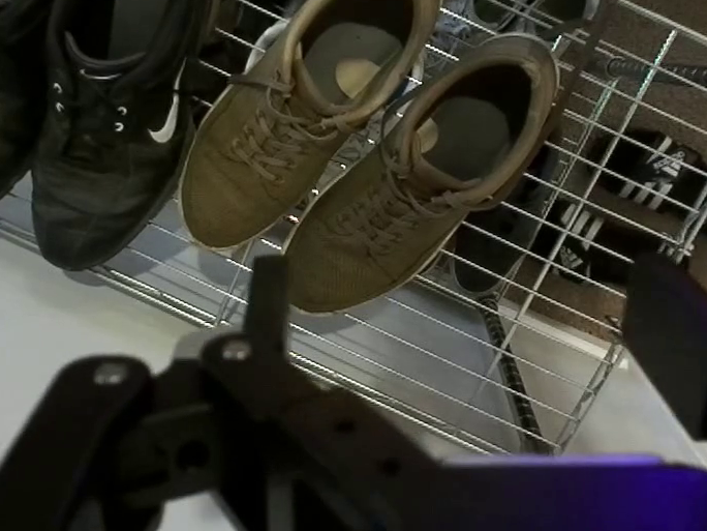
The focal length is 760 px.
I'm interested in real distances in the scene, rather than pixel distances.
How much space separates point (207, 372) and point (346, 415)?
2.7 cm

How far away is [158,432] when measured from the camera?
0.11 m

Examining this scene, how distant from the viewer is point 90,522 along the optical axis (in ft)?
0.29

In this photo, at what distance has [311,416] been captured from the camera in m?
0.10

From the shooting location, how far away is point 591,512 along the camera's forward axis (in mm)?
91

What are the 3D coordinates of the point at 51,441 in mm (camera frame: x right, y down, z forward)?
(-39, 23, 98)

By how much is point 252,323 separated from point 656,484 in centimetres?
6.7

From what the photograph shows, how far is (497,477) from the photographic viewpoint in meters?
0.10

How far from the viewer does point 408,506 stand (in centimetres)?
8.2

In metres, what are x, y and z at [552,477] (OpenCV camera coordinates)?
(0.025, 0.026, 0.097)

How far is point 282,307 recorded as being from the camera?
13.8 cm

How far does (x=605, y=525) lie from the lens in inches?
3.51

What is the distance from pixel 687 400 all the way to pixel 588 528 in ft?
0.21

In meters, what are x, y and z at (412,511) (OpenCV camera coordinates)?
(0.006, 0.025, 0.080)

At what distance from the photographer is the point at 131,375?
0.11m

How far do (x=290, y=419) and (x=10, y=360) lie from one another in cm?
32.8

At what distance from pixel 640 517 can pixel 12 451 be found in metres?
0.08

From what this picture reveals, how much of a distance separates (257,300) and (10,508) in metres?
0.06
